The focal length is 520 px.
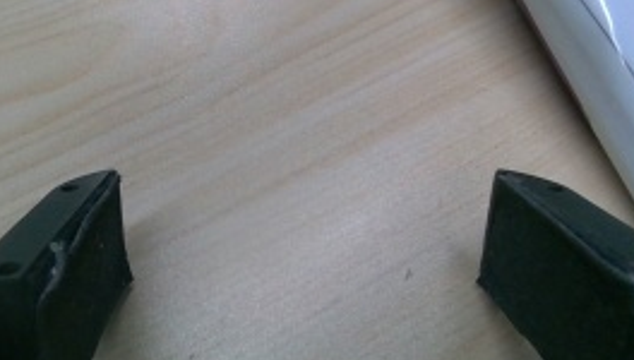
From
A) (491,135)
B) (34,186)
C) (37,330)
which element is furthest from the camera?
(491,135)

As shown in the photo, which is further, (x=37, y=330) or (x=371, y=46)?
(x=371, y=46)

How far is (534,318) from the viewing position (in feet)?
0.272

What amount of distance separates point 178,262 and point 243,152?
0.096ft

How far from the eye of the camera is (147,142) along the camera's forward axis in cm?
11.5

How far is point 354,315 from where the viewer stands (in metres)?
0.102

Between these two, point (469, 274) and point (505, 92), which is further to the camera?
point (505, 92)

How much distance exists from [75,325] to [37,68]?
8.1 centimetres

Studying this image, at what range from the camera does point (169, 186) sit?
11.1cm

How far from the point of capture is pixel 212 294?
0.330 ft

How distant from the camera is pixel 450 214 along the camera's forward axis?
116 mm

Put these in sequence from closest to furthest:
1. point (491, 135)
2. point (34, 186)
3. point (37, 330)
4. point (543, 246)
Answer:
point (37, 330) → point (543, 246) → point (34, 186) → point (491, 135)

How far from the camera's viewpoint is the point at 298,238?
109mm

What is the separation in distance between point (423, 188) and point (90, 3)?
0.327 feet

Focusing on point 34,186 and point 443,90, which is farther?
point 443,90

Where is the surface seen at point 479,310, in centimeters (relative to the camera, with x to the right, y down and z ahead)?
(3.1, 2.5, 10.6)

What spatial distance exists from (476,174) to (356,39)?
0.046 m

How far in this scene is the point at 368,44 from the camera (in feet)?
0.450

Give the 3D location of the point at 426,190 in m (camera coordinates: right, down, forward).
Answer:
(0.023, 0.002, 0.118)

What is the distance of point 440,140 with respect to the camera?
12.5cm

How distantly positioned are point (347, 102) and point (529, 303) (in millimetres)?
63

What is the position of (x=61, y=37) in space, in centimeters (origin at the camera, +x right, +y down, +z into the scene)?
(-6.7, -3.7, 12.7)
